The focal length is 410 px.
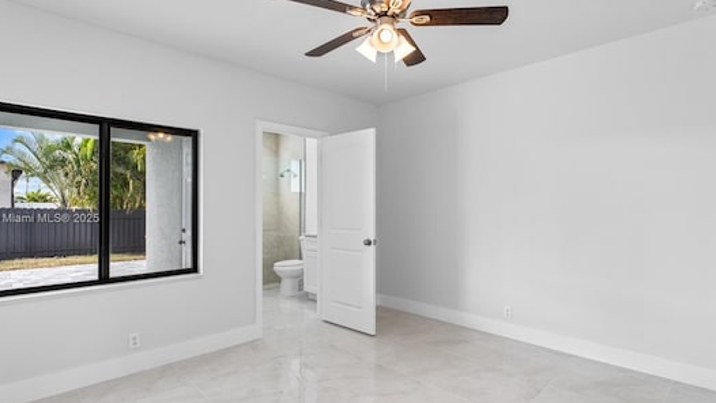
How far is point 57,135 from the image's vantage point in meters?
3.06

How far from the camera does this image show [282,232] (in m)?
6.87

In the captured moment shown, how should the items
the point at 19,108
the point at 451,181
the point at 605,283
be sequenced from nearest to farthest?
the point at 19,108 → the point at 605,283 → the point at 451,181

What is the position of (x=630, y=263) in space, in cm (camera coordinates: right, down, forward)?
(222, 51, 329)

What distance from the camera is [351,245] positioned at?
173 inches

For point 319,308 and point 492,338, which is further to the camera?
point 319,308

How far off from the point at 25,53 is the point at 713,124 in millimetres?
4834

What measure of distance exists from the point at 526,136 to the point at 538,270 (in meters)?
1.29

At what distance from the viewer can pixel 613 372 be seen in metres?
3.18

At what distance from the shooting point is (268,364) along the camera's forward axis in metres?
3.36

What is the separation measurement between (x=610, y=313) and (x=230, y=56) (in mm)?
3979

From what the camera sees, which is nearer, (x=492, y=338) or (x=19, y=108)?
(x=19, y=108)

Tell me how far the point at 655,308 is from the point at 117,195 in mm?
4366

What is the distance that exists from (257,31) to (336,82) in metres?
1.35

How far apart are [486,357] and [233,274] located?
2432 mm

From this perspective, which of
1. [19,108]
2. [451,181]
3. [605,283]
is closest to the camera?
[19,108]

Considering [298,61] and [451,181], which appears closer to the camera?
[298,61]

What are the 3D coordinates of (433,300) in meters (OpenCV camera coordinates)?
(0.89, 1.17, 4.76)

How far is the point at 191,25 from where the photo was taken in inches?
123

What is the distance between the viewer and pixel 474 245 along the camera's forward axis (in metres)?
4.38

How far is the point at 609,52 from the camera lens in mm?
3443

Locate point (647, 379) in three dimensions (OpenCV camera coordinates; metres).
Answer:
(2.21, 1.36, 3.05)

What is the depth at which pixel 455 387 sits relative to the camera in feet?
9.57
